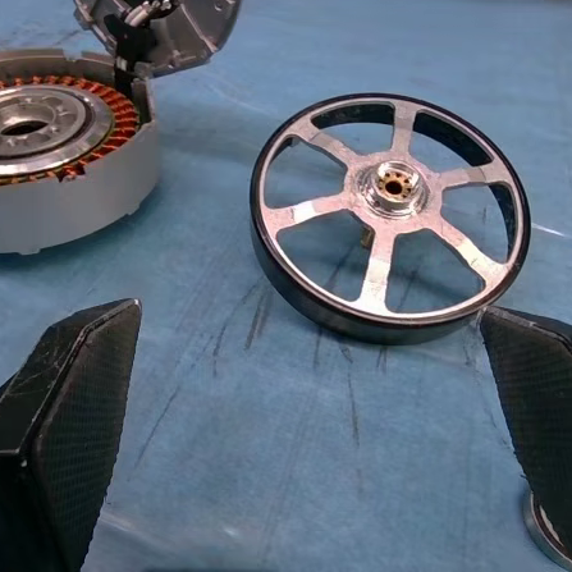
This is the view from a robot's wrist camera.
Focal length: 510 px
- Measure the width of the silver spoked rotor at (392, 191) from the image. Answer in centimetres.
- 8.4 cm
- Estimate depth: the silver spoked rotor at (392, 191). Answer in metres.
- 0.154 m
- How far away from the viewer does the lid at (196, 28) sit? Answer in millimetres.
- 170 mm
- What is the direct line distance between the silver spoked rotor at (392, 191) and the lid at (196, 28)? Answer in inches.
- 3.4 in
